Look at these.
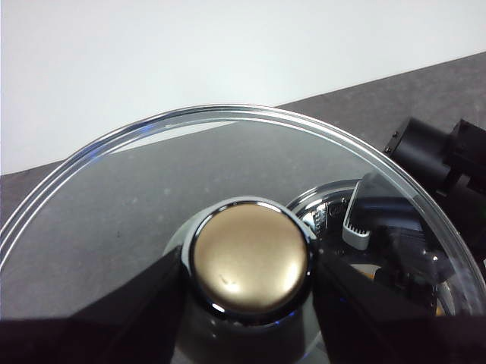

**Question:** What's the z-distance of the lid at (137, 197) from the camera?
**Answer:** 697 mm

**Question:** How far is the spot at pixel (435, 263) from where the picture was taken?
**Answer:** 180 mm

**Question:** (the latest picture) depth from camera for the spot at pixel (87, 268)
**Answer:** 582 mm

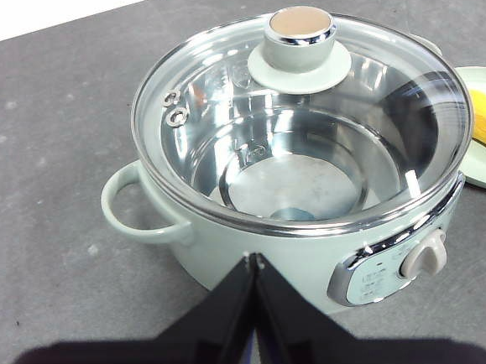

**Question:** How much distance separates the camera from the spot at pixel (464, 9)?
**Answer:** 612 mm

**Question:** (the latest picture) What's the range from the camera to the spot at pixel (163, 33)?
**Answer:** 636 mm

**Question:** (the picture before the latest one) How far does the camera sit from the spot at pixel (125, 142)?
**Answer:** 180 mm

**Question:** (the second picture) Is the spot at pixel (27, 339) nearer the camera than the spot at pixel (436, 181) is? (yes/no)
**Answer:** no

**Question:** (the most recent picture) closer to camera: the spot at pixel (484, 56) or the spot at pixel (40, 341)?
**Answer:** the spot at pixel (40, 341)

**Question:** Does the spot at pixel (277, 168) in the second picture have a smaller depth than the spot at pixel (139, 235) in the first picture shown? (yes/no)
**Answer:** yes

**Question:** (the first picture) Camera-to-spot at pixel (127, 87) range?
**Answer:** 739 mm

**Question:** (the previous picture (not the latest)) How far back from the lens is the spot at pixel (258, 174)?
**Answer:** 695 mm

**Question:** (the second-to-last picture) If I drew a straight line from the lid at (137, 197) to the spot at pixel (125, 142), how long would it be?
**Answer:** 544 mm

